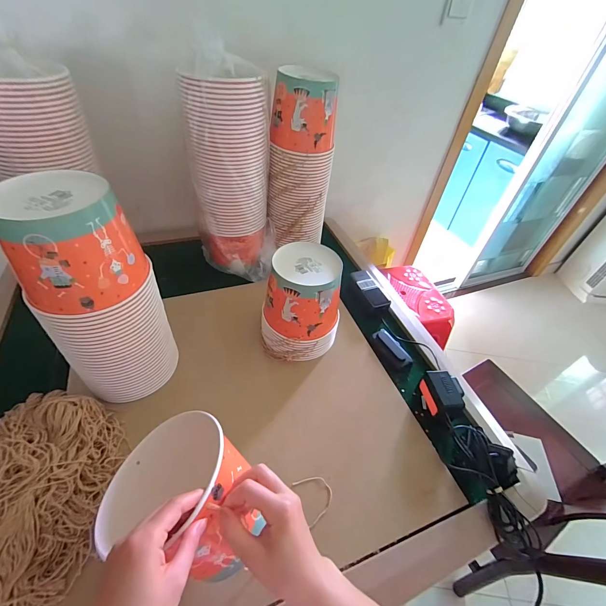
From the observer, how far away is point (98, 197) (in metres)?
0.379

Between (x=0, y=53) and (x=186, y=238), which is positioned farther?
(x=186, y=238)

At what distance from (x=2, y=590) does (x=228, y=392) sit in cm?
55.0

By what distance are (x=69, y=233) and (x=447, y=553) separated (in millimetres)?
655

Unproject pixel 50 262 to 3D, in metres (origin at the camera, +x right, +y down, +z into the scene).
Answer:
(-0.292, -0.047, 0.359)

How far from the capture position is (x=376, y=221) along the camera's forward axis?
140.8 cm

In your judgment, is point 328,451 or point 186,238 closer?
point 328,451

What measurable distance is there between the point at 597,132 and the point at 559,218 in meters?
0.558

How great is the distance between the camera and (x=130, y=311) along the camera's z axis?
49.1 cm

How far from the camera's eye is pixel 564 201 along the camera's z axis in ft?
6.777

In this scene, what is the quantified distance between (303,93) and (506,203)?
163.8 cm

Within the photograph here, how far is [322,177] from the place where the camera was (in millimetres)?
767

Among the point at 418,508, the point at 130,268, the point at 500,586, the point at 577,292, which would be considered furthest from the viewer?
the point at 577,292

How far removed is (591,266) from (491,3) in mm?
2006

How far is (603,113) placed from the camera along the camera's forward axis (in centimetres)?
176.1

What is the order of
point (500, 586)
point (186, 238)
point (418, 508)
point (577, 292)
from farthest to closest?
1. point (577, 292)
2. point (500, 586)
3. point (186, 238)
4. point (418, 508)

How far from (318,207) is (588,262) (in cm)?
236.7

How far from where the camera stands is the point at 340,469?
52.0 centimetres

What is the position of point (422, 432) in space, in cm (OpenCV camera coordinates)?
(21.9, 23.7, 56.9)

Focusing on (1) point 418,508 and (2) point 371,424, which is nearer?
(1) point 418,508

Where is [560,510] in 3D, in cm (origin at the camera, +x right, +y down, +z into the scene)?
(66.5, 53.7, 80.1)

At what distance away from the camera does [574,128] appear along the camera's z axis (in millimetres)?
1669

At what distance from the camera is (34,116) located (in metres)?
0.486
